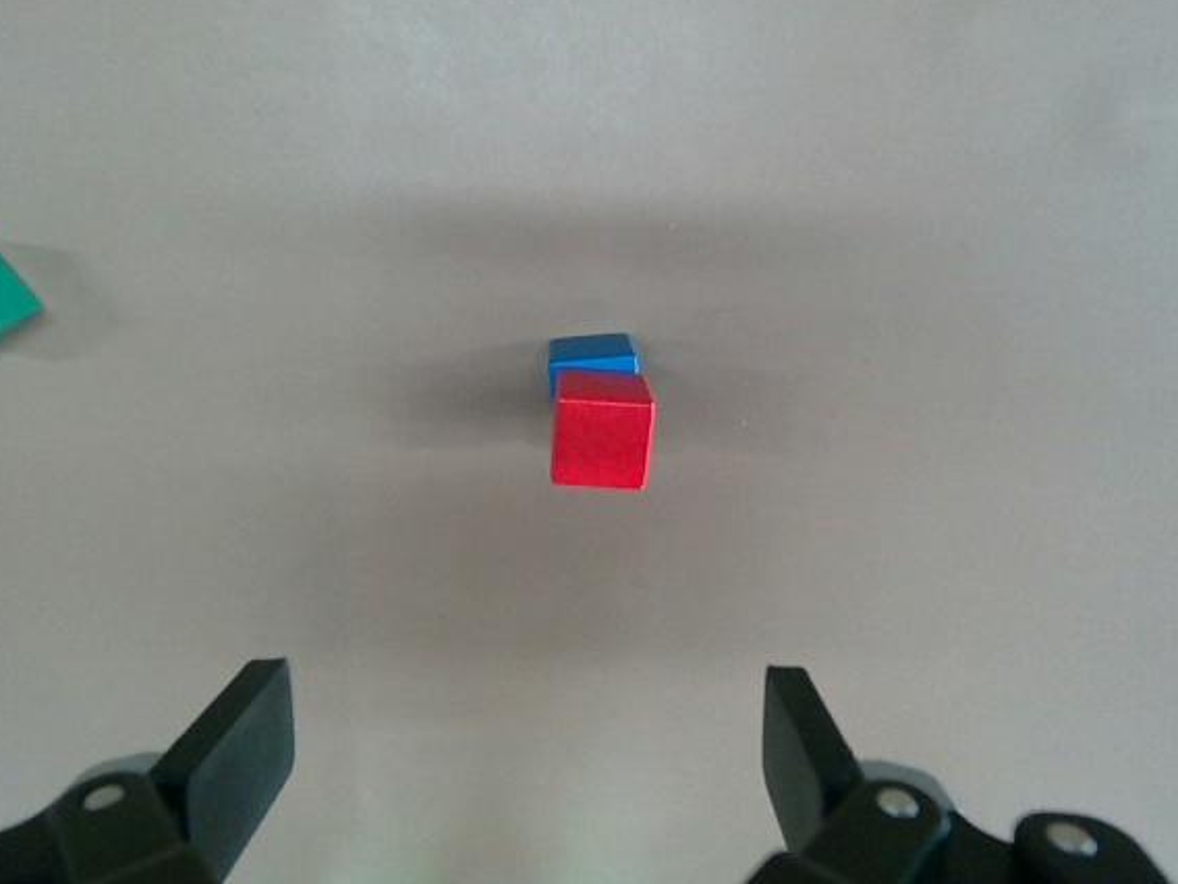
Prompt: Can the hand, opened 0.03 metres, get around the red block @ (604, 407)?
Response: no

Prompt: Checking: how far is the blue block @ (604, 353) from my camera right now? Answer in meters. A rough figure will do.
Response: 0.45 metres

Prompt: distance the red block @ (604, 407) and the blue block @ (604, 353)
Answer in meters. A rough figure will do.
Response: 0.06 metres

